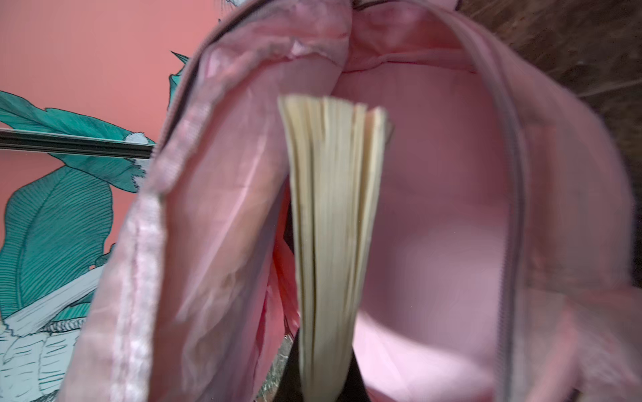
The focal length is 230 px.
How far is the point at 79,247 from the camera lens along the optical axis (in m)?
0.582

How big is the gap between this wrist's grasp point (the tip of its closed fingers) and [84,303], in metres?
0.769

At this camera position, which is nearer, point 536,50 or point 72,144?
point 536,50

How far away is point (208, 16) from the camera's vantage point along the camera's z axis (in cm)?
37.6

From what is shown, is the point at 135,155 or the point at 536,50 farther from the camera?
the point at 135,155

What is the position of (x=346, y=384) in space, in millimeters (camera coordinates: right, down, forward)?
(8, 44, 61)

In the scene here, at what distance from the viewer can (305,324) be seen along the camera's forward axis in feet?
0.225

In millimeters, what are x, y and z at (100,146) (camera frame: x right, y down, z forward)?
(-622, -167, 643)

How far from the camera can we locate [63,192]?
0.592 m

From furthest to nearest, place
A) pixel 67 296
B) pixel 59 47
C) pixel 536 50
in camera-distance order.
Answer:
pixel 67 296, pixel 59 47, pixel 536 50

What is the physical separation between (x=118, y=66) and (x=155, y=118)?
158 millimetres

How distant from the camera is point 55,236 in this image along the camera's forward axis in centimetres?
56.5

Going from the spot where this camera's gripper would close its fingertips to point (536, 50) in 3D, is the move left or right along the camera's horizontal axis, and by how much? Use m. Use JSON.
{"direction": "right", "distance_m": 0.128}

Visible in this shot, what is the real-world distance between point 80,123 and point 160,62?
12.75 inches

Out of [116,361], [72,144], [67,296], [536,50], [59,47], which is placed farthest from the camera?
[72,144]

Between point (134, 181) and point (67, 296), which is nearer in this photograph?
point (67, 296)

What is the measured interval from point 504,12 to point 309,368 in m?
0.215

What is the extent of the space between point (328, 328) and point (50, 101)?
77.8 cm

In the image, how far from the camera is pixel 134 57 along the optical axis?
430 mm

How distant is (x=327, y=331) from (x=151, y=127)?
76.1cm

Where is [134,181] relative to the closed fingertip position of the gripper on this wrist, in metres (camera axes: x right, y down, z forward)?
(-0.554, -0.127, 0.583)

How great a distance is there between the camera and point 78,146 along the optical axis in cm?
61.6

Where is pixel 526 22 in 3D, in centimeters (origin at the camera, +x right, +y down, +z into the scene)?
(12.5, -10.4, 13.5)

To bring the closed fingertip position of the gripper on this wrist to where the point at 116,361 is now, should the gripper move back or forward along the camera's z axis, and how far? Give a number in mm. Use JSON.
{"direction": "back", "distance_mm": 26}

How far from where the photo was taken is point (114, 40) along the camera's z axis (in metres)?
0.397

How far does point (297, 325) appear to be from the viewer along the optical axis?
0.248m

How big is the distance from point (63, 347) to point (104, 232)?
0.259 meters
